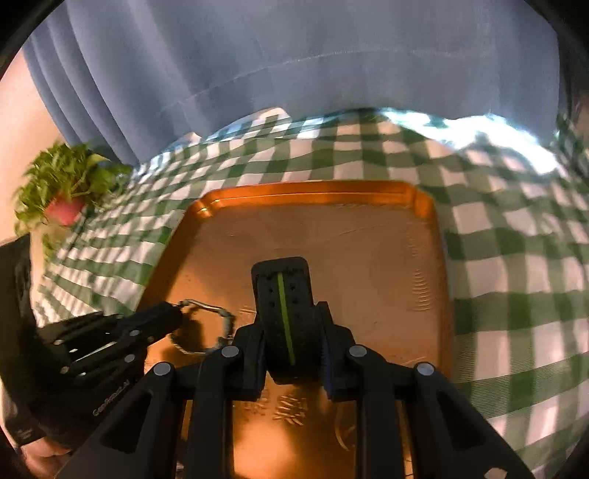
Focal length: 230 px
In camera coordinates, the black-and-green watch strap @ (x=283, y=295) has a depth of 9.8 centimetres.
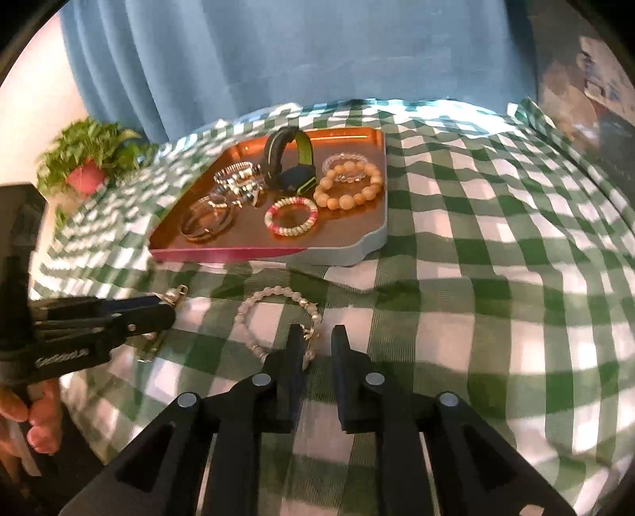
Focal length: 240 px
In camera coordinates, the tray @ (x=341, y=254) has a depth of 15.9 centimetres.
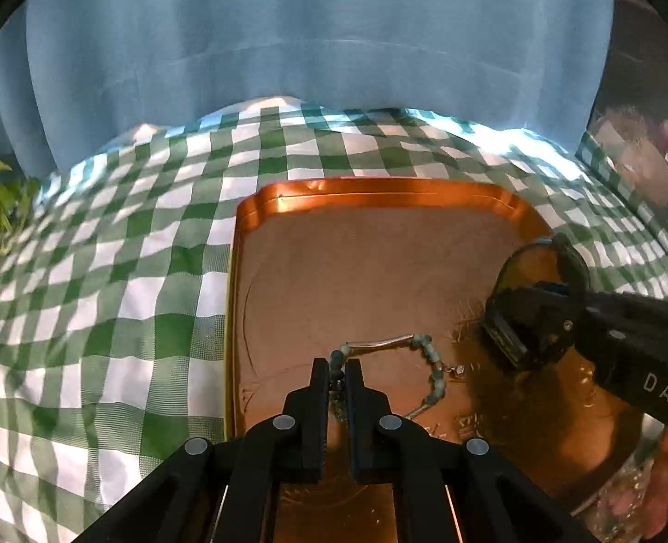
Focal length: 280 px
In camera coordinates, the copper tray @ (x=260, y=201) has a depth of 20.4 centimetres.
